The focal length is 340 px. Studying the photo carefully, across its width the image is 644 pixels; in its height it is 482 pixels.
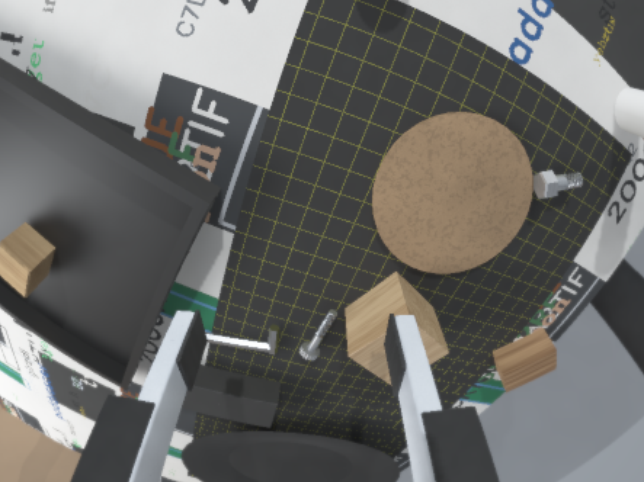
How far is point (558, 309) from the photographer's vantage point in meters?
0.237

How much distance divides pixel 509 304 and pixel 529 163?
0.365ft

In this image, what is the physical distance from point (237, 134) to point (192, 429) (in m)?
0.325

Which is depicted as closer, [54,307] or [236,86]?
[236,86]

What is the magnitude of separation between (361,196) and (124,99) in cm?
14.8

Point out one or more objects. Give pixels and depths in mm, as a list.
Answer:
- hex key (249,343): 244 mm
- box (233,397): 249 mm
- coaster (452,192): 184 mm
- cube (25,259): 180 mm
- block (374,323): 197 mm
- bolt (310,347): 238 mm

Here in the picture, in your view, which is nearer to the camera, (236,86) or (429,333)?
(236,86)

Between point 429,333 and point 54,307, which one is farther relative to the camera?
point 54,307

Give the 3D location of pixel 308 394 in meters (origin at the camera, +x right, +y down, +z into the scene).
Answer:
(-0.011, 0.135, 0.282)

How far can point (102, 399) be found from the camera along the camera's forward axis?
0.315 meters

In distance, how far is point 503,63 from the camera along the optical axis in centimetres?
15.0

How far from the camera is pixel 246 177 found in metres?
0.186

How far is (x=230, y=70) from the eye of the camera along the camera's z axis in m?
0.157

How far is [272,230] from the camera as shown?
0.202 metres

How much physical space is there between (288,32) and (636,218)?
0.932 feet

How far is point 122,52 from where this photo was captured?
0.486ft

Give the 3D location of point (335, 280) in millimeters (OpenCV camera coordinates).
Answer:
(8, 26, 220)

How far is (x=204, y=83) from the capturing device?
160 mm
